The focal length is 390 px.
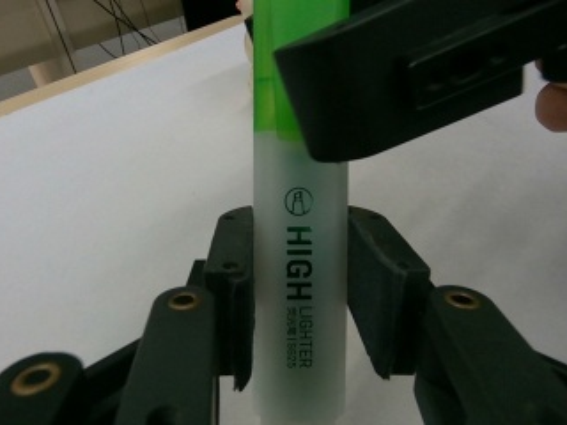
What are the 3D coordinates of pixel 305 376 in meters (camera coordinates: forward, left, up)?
(0.093, -0.005, -0.039)

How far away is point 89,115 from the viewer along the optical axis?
350mm

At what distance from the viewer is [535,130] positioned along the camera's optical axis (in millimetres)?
309

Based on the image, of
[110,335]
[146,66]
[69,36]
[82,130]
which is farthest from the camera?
[69,36]

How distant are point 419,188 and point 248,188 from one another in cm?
11.5

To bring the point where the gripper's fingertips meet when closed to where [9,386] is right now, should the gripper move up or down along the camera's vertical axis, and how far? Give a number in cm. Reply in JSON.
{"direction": "down", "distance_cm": 1.8}

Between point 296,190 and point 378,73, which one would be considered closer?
point 378,73

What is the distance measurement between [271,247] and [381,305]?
0.028 metres

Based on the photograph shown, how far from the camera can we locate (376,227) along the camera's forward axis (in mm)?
90

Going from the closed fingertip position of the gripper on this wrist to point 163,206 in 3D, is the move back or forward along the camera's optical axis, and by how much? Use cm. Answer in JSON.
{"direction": "forward", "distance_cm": 14.0}

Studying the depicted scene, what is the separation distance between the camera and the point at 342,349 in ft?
0.320

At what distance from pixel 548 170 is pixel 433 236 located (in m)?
0.112

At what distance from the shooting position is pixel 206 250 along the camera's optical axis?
0.225m

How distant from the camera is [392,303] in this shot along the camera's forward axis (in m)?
0.075

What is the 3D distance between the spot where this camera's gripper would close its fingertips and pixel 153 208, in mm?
167

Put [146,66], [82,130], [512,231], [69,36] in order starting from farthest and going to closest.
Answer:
[69,36]
[146,66]
[82,130]
[512,231]

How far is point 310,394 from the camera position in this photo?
0.093 m

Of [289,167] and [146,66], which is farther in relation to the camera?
[146,66]

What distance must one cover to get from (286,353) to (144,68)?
0.419m

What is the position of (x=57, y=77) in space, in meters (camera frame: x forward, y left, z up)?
(1.671, 1.011, 0.607)

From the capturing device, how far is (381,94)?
0.215ft

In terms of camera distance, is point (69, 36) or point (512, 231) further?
point (69, 36)

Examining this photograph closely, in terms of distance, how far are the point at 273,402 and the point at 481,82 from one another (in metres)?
0.083

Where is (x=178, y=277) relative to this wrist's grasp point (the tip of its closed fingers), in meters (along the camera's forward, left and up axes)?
(0.097, 0.063, -0.028)

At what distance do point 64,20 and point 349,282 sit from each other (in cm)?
176.9

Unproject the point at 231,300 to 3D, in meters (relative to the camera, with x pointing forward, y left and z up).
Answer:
(0.071, 0.010, -0.016)

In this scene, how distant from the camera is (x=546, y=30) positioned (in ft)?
0.202
